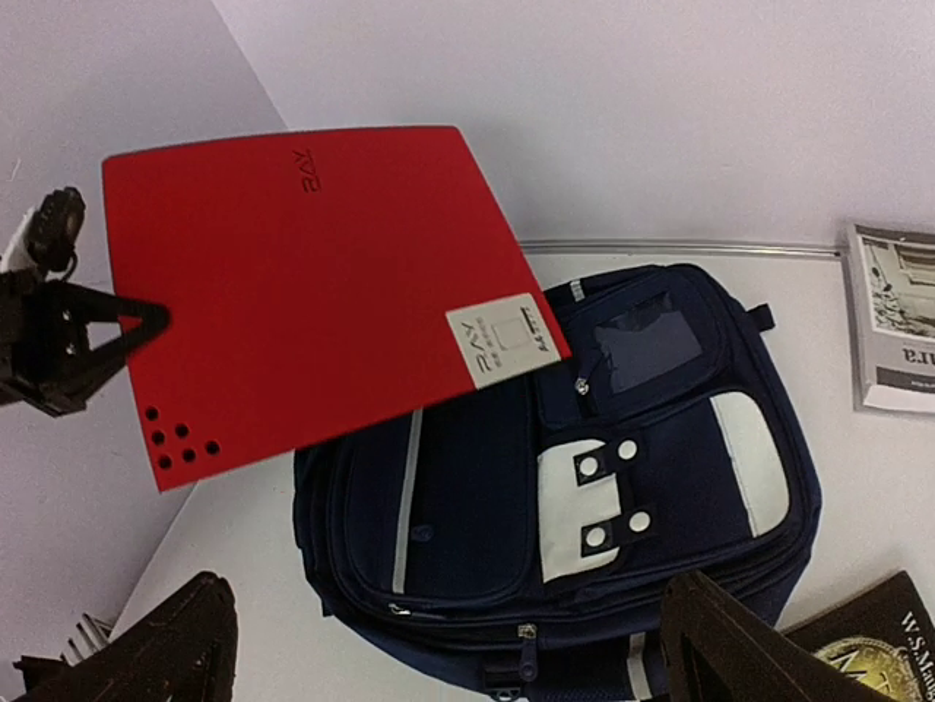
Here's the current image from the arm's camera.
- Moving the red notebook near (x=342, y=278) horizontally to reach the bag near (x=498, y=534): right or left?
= right
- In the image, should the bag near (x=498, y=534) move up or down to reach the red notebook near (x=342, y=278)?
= up
